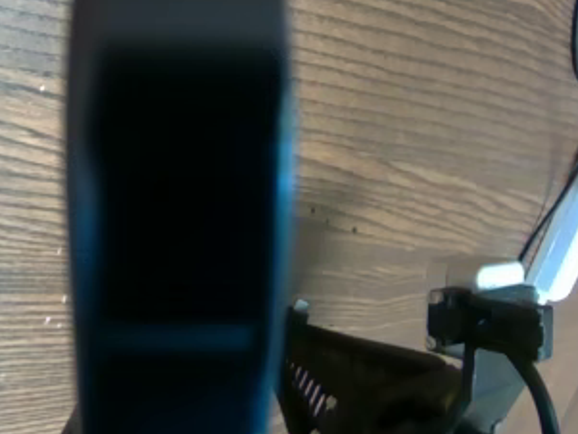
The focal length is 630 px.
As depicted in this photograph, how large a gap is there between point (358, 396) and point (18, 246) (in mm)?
159

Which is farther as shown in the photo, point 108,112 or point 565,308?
point 565,308

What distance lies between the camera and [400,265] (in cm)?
44.0

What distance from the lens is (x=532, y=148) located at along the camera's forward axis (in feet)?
1.709

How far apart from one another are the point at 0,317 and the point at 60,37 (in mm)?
107

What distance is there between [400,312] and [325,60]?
0.228m

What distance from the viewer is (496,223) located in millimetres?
530

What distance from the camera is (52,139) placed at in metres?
0.208

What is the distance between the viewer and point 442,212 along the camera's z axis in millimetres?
453

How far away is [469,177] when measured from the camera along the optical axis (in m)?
0.461

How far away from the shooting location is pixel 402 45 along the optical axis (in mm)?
341

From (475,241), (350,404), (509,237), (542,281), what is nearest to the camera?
(350,404)

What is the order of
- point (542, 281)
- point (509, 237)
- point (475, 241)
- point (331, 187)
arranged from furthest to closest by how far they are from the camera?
1. point (542, 281)
2. point (509, 237)
3. point (475, 241)
4. point (331, 187)

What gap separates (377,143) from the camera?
1.182 feet

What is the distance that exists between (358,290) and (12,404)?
231 mm

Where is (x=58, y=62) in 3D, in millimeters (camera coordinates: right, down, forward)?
(-77, -52, 198)

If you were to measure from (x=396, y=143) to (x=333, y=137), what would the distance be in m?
0.061

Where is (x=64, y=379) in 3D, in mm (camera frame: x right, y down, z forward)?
(-96, 70, 258)

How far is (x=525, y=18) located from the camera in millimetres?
428

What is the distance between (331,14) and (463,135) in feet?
0.567

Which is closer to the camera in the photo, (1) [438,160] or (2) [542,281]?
(1) [438,160]

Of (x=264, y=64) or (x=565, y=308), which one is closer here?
(x=264, y=64)

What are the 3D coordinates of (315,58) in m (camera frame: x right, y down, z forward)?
(0.012, -0.074, 0.295)
